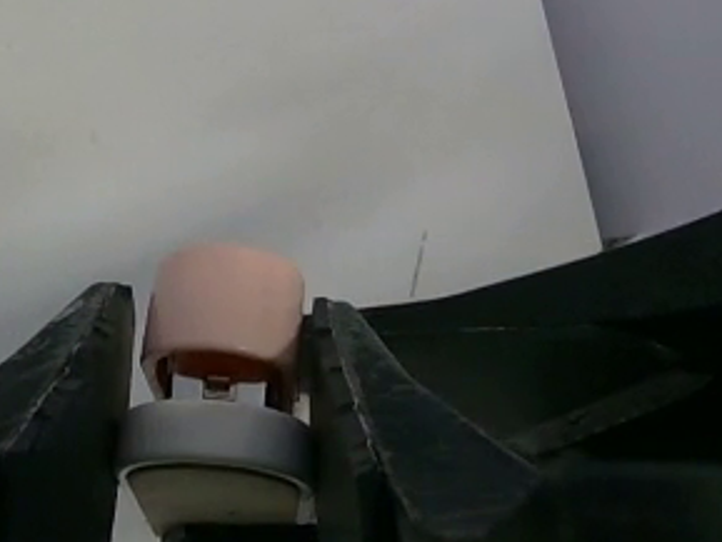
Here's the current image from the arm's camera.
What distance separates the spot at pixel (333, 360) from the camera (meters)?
0.121 meters

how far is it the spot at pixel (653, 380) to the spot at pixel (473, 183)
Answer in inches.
17.8 inches

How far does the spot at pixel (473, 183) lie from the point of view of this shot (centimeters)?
62.0 centimeters

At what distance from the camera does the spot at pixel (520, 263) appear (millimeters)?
660 millimeters

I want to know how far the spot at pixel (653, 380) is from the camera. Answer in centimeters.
17.3 centimeters

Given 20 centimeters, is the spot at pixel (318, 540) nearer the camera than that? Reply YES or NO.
YES

